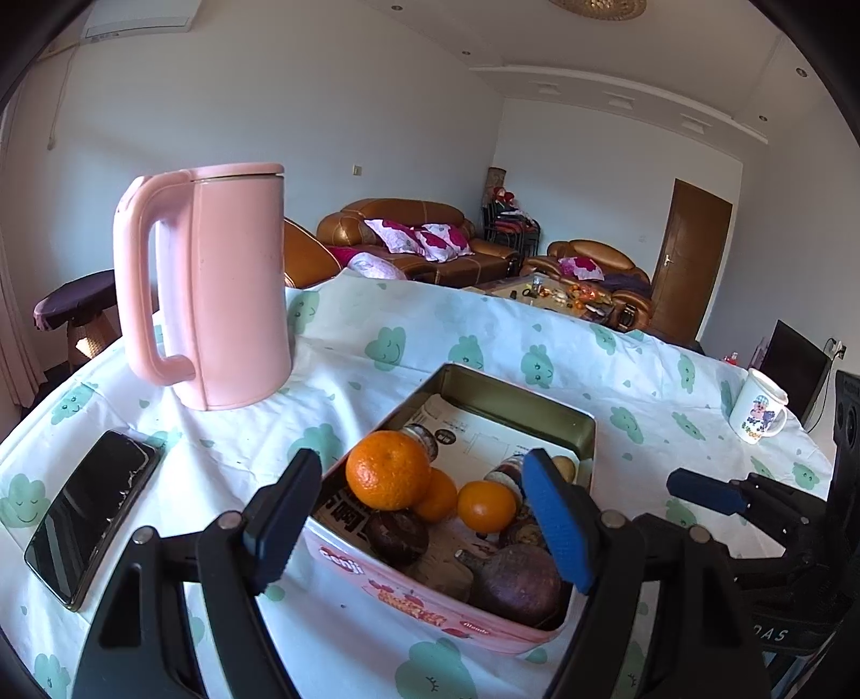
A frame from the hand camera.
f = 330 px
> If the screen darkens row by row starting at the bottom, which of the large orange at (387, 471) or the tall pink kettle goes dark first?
The large orange.
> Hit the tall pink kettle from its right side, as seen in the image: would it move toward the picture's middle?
No.
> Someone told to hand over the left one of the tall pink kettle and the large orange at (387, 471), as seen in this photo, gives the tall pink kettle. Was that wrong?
No.
